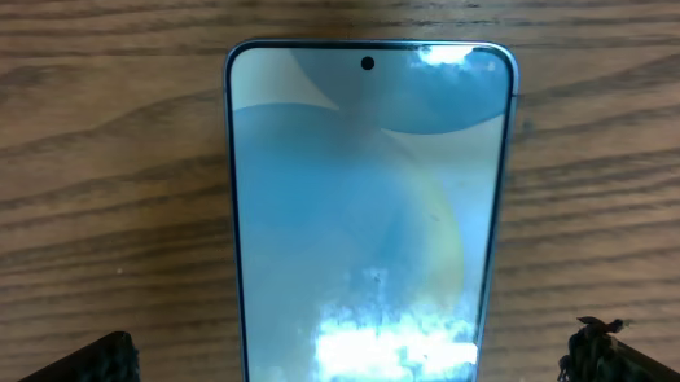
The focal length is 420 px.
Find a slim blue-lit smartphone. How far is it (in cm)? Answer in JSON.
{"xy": [365, 232], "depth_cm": 12.0}
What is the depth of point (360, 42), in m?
0.105
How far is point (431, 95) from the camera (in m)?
0.107
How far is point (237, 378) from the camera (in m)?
0.150
